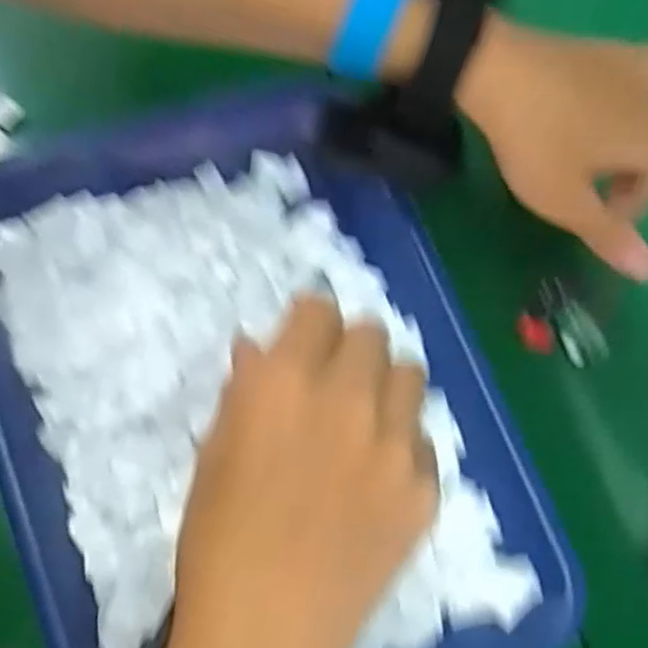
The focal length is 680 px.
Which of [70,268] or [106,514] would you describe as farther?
[70,268]

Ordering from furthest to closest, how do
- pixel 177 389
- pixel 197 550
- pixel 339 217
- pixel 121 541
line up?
pixel 339 217 > pixel 177 389 > pixel 121 541 > pixel 197 550

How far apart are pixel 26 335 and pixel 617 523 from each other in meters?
0.599

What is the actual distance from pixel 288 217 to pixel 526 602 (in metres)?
0.248

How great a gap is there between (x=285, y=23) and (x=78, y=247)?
0.155 m

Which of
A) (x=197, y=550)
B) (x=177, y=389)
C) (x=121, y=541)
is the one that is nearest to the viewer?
(x=197, y=550)

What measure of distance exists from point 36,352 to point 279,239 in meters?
0.151

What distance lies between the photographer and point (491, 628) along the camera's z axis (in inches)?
13.24

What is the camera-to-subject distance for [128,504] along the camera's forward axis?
323 mm

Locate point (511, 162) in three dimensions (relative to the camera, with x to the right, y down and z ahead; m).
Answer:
(0.086, -0.072, 0.343)

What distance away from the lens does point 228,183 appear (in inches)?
16.59

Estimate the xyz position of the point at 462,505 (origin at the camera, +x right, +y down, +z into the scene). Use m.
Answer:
(0.075, 0.099, 0.366)

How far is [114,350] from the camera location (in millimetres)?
345

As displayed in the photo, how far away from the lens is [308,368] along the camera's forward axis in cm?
21.1

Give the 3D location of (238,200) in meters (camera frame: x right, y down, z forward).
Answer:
(-0.051, -0.070, 0.413)

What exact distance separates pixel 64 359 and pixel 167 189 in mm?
117

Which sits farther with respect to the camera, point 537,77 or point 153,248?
point 153,248

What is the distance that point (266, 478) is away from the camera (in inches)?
7.74

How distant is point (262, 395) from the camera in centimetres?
20.9

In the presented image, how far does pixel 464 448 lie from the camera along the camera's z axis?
370mm

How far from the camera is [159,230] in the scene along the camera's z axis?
1.262ft

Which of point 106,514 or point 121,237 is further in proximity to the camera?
point 121,237

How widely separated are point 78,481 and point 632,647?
612mm
